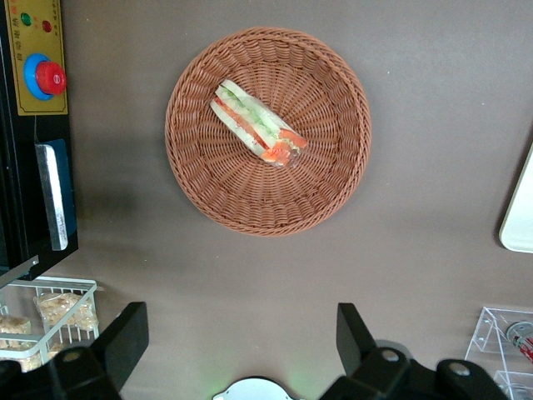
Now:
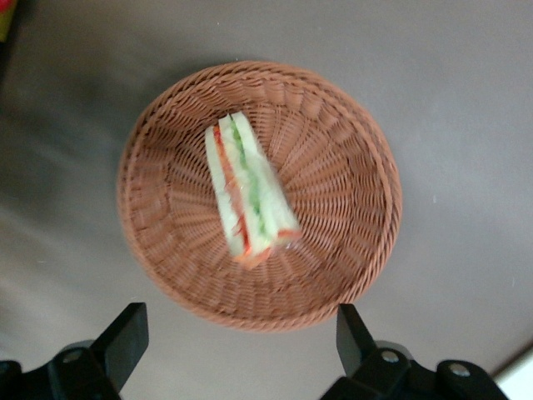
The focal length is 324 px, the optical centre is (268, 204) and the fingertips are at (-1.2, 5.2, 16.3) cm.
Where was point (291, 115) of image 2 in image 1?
[260, 65]
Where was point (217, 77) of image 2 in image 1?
[201, 61]
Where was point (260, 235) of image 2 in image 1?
[269, 135]
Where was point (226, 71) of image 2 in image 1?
[204, 55]
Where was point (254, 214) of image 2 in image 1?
[260, 126]
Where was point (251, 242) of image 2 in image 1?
[267, 143]
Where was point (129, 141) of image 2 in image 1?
[166, 132]
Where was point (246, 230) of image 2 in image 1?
[261, 139]
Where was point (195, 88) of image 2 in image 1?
[191, 76]
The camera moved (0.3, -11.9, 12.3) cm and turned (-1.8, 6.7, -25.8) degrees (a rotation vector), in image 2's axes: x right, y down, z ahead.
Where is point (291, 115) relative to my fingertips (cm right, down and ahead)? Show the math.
In image 1: (260, 65)
Lens distortion: small
Corrected for the turn = (260, 65) rotated by (1.8, -6.7, 25.8) degrees = (287, 55)
Disparity in y = 55 - 115 = -60 px
Pixels from centre = 55 - 204 = -149 px
Depth = (focal length * move down - pixels from centre * move ahead) / disparity = (324 * (-11.9) - (-149) * 12.3) / (-60) = (-3855.6 - (-1832.7)) / (-60) = -2022.9 / (-60) = 33.7 cm
Right of the camera = (x - centre x) * depth / focal length = (291 - 268) * 33.7 / 324 = 2.4 cm
Down from the camera = (y - centre y) * depth / focal length = (115 - 204) * 33.7 / 324 = -9.3 cm
Offset = (right, down, depth) - fingertips = (2.4, -9.3, 33.7) - (-1.2, 5.2, 16.3) = (3.6, -14.5, 17.4) cm
Would closing now pinch that exact spot? no
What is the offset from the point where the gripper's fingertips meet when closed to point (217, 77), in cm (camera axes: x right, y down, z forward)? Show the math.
In image 1: (201, 61)
Lens distortion: small
Corrected for the turn = (201, 61) rotated by (1.8, -6.7, 25.8) degrees = (235, 22)
Disparity in y = 22 - 77 = -55 px
Pixels from centre = 22 - 204 = -182 px
Depth = (focal length * move down - pixels from centre * move ahead) / disparity = (324 * (-11.9) - (-182) * 12.3) / (-55) = (-3855.6 - (-2238.6)) / (-55) = -1617 / (-55) = 29.4 cm
Right of the camera = (x - centre x) * depth / focal length = (217 - 268) * 29.4 / 324 = -4.6 cm
Down from the camera = (y - centre y) * depth / focal length = (77 - 204) * 29.4 / 324 = -11.5 cm
Offset = (right, down, depth) - fingertips = (-4.6, -11.5, 29.4) - (-1.2, 5.2, 16.3) = (-3.4, -16.7, 13.1) cm
Would closing now pinch that exact spot? no
